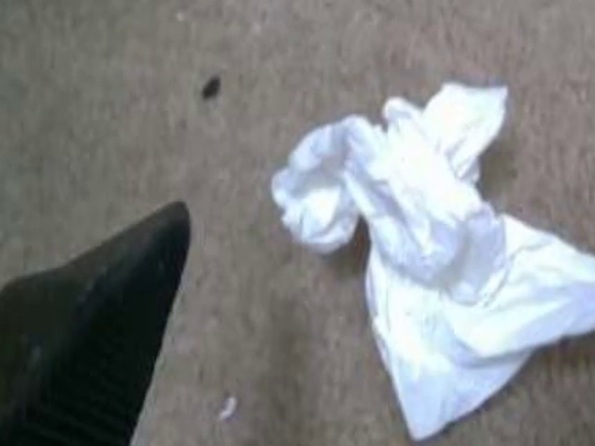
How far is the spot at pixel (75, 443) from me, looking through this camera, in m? 0.090 m
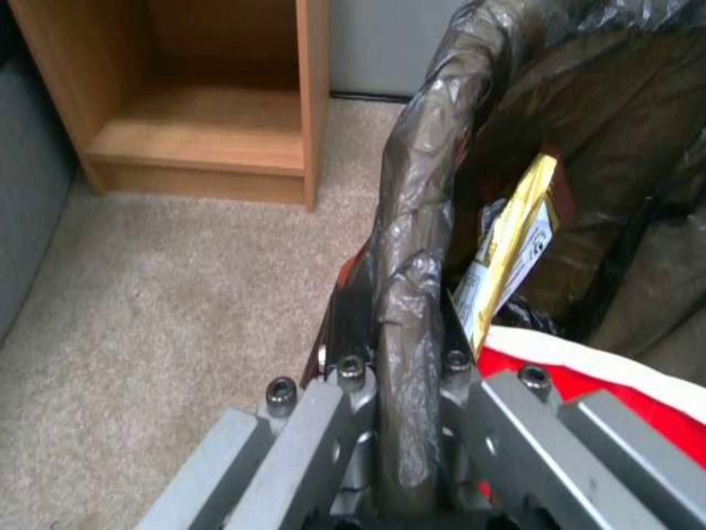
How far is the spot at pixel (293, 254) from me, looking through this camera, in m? 0.623 m
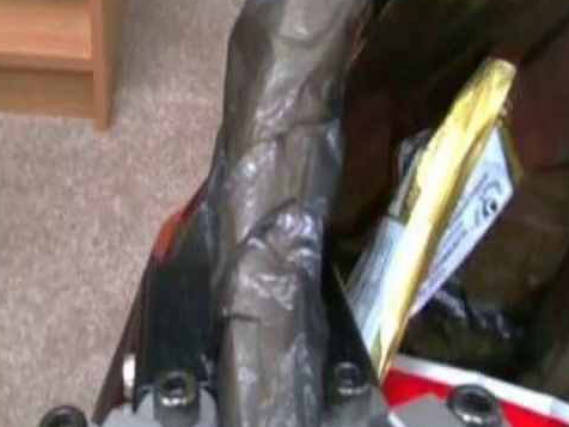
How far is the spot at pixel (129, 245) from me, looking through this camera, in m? 0.573 m
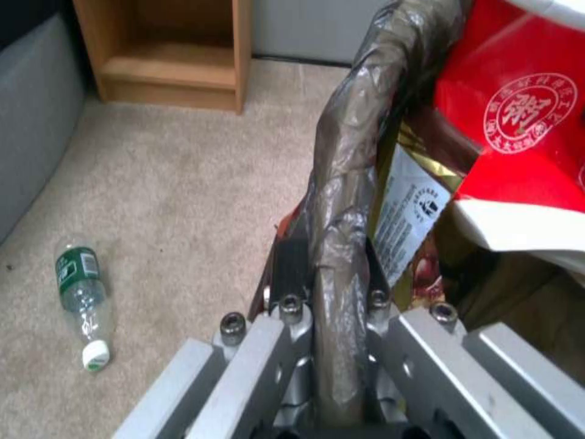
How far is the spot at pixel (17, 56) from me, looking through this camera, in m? 0.586 m
